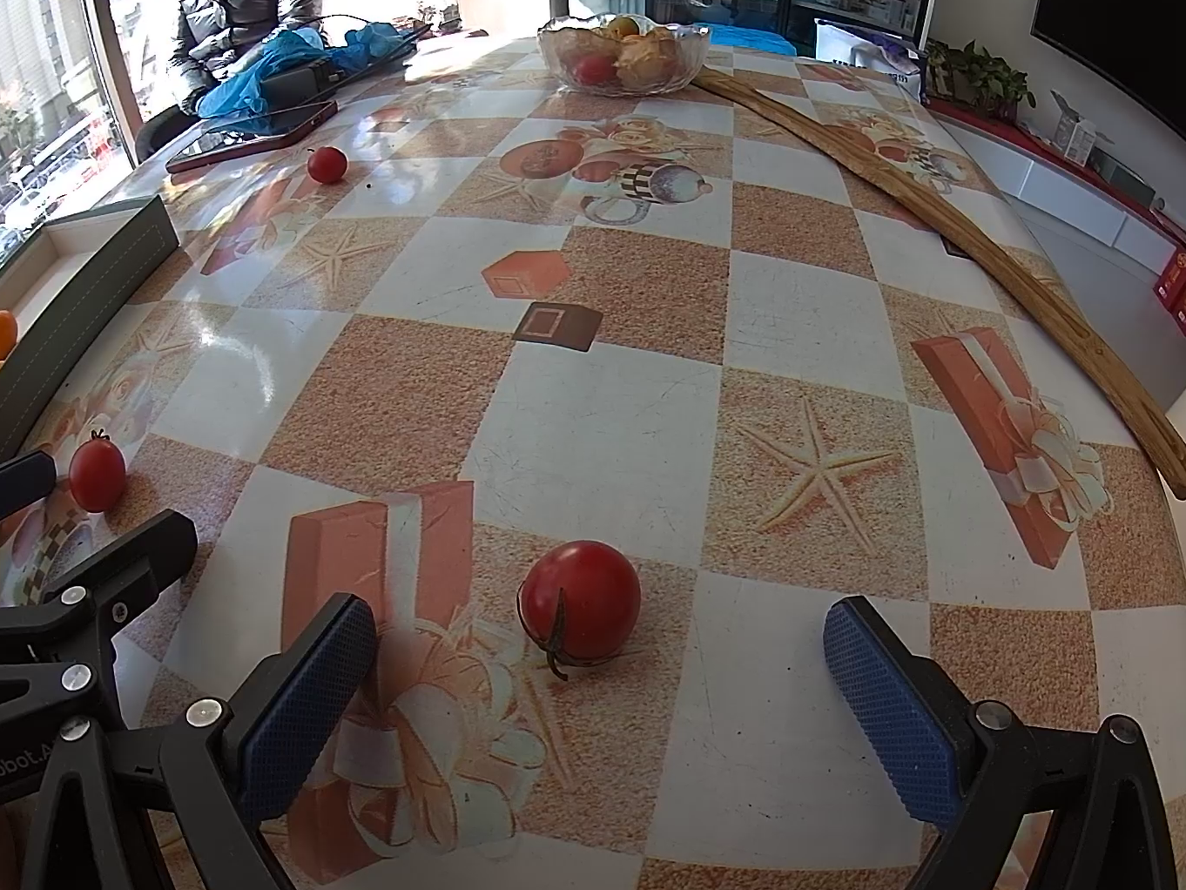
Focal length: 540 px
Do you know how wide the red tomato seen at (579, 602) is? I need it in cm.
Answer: Around 2.4 cm, I'd say.
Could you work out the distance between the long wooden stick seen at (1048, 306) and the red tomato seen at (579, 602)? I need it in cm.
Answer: About 22.6 cm apart.
